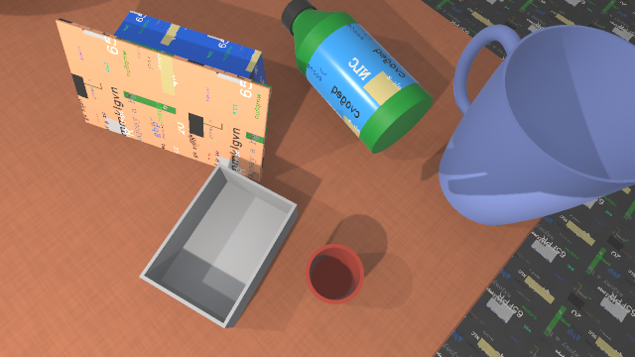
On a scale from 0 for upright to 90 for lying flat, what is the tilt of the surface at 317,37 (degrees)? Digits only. 58
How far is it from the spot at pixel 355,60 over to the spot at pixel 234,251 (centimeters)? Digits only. 16.6
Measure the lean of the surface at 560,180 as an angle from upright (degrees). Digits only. 0
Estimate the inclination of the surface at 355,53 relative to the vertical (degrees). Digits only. 83
